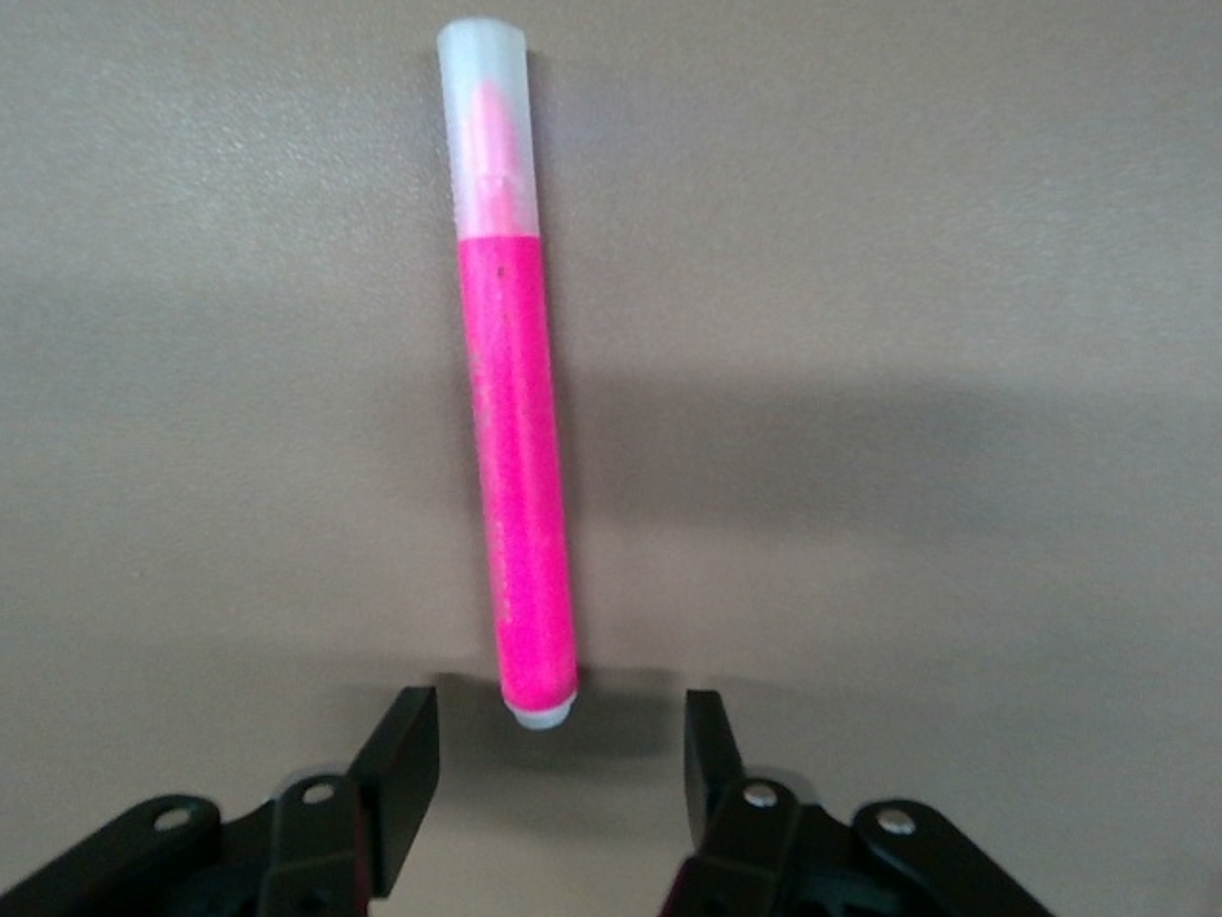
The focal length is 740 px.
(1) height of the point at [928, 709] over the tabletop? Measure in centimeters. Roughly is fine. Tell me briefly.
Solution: Its height is 0 centimetres.
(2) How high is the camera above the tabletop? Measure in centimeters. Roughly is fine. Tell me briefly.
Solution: The camera is at 15 centimetres.
